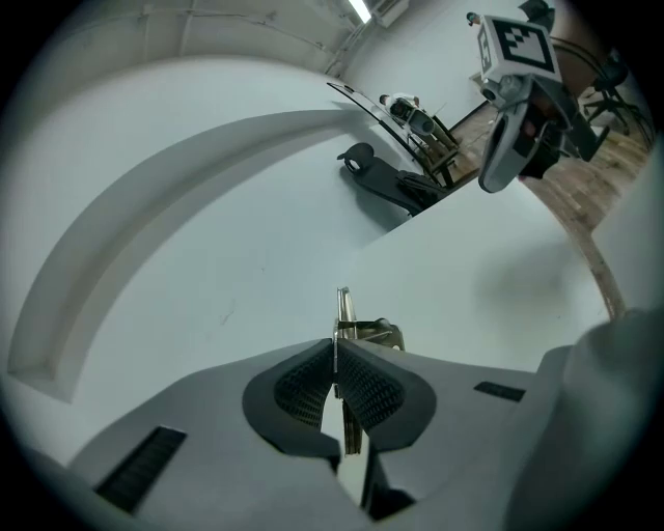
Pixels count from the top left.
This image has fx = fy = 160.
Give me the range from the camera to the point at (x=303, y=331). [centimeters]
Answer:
48.2cm
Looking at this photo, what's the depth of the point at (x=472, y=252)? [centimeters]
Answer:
24.6cm
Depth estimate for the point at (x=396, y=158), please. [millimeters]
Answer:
1918mm
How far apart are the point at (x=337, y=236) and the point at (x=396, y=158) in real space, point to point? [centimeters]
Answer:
206.2cm
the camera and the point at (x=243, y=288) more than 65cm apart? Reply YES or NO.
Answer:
NO
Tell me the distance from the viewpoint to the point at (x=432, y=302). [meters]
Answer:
0.269m
